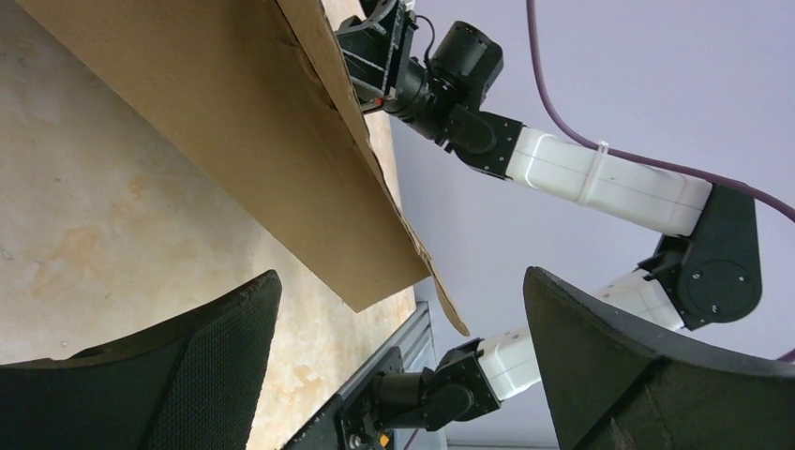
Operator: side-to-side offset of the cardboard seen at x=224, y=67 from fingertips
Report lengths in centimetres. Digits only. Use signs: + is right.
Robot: -7.1
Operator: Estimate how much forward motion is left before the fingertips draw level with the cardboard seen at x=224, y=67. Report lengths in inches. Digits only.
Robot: 2.7
